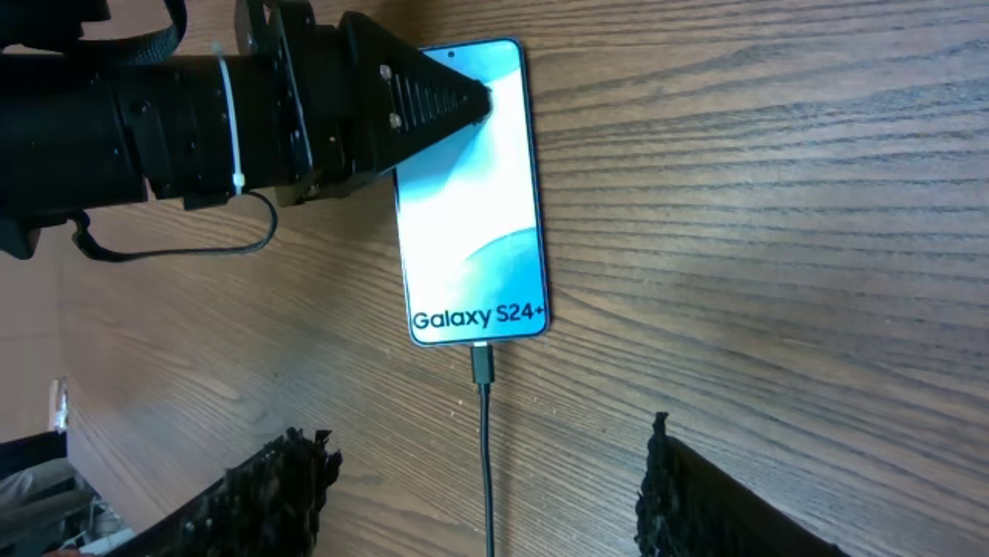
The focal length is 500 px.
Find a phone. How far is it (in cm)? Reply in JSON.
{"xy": [465, 183], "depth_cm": 27.1}
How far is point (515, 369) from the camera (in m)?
0.28
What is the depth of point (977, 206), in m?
0.17
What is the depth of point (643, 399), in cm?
24.5
